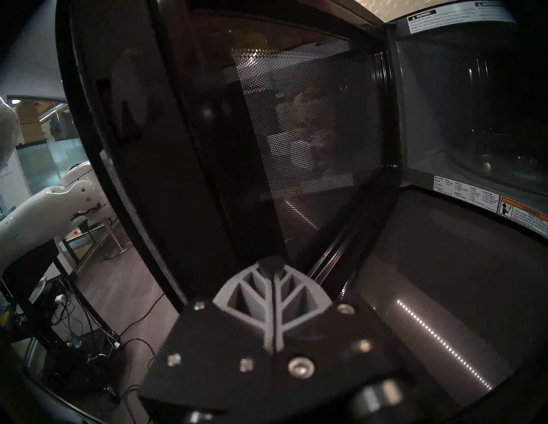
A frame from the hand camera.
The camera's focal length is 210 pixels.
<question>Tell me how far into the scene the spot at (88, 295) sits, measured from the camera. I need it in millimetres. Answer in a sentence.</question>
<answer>The z-distance from the camera to the spot at (88, 295) is 1836 millimetres.</answer>
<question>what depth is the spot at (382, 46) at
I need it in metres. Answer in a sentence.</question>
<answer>In this image, the depth of the spot at (382, 46) is roughly 0.288 metres.</answer>
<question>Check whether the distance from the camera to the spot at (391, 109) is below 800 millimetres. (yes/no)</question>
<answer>Yes</answer>
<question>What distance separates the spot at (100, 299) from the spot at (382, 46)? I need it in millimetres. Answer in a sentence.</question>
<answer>The spot at (382, 46) lies at a distance from the spot at (100, 299) of about 2598 millimetres.</answer>
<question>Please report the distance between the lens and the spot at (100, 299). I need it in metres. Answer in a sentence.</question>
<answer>The depth of the spot at (100, 299) is 1.732 metres.</answer>
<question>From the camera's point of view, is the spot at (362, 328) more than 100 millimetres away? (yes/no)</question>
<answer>No</answer>
